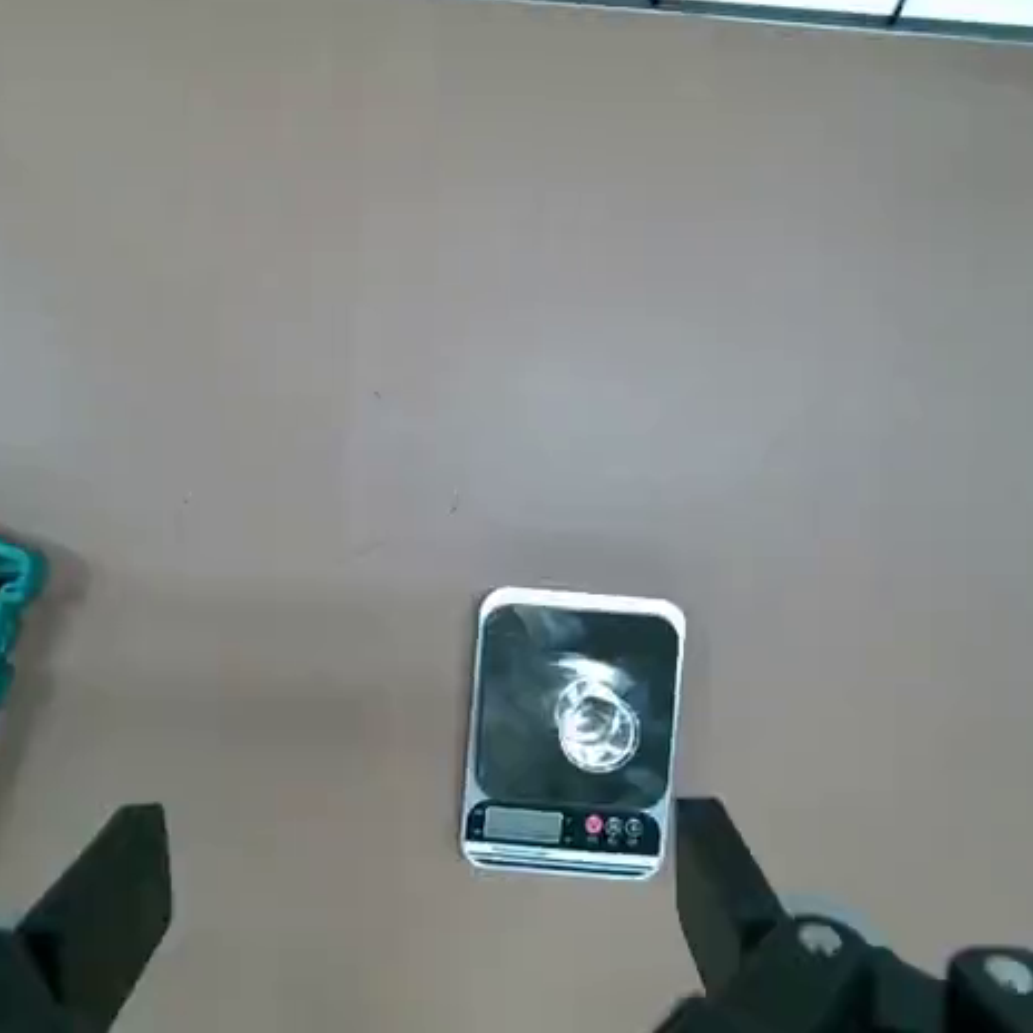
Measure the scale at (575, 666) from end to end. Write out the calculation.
Physical span ~ 20.2 cm
Edge pixels: (559, 871), (585, 592)
Span in pixels = sqrt((585 - 559)**2 + (871 - 592)**2) = 280 px
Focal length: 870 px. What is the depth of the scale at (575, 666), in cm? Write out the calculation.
Depth = focal length * physical span / span in pixels = 870 * 20.2 / 280 = 62.8 cm
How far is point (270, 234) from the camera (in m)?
0.627
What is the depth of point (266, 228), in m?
0.627
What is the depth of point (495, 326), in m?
0.630
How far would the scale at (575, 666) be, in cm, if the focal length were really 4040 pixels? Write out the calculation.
Depth = focal length * physical span / span in pixels = 4040 * 20.2 / 280 = 291.5 cm
